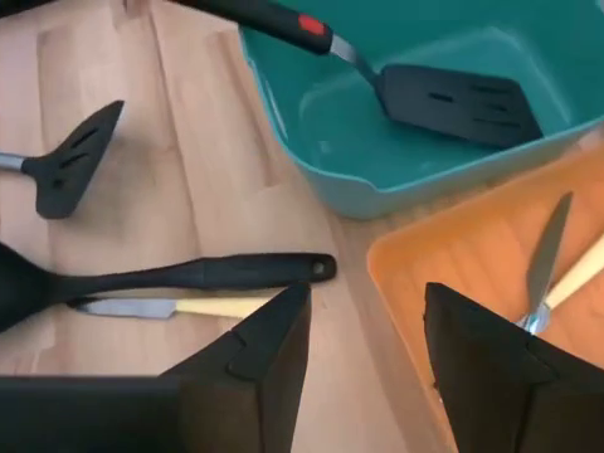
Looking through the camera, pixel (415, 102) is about 0.342 metres away.
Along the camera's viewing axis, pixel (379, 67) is 0.396 metres out.
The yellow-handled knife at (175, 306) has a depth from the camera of 0.352 metres.
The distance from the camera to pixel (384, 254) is 0.299 metres.
